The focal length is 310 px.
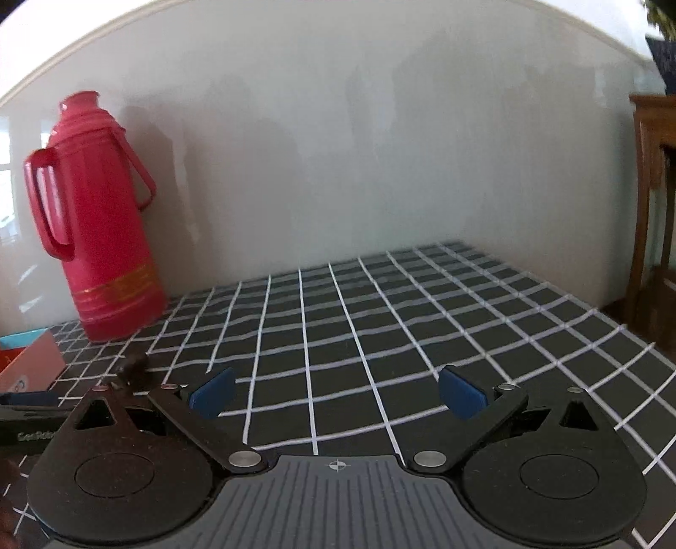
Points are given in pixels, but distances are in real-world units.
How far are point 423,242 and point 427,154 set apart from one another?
150 mm

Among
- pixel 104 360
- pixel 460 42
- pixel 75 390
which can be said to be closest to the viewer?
pixel 75 390

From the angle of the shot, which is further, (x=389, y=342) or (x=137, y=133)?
(x=137, y=133)

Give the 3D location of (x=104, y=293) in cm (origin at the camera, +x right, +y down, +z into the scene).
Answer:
(-30.1, 0.3, 33.5)

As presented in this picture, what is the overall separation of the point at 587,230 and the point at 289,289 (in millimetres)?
700

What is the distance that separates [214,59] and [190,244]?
1.016 feet

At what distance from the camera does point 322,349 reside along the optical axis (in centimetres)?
27.9

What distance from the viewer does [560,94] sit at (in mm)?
460

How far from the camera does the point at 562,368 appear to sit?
0.621ft

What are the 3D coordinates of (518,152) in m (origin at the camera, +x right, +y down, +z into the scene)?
(0.353, -0.268, 0.494)

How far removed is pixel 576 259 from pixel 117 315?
2.970 ft

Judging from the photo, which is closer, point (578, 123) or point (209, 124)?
point (209, 124)

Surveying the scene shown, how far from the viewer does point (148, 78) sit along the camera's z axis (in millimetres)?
363

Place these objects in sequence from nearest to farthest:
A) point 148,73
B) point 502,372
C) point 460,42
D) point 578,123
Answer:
point 502,372 < point 148,73 < point 460,42 < point 578,123

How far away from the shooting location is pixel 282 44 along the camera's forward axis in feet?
1.258

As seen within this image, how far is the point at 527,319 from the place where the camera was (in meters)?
0.260

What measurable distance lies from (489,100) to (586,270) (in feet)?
1.579

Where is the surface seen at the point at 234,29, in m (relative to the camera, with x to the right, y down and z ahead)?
(-0.163, -0.422, 0.360)

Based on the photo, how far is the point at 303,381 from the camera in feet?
0.789

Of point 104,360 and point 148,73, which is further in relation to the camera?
point 148,73

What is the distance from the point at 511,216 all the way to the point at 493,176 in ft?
0.284

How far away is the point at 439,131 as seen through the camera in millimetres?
466

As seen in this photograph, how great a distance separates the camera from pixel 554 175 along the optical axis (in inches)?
20.45
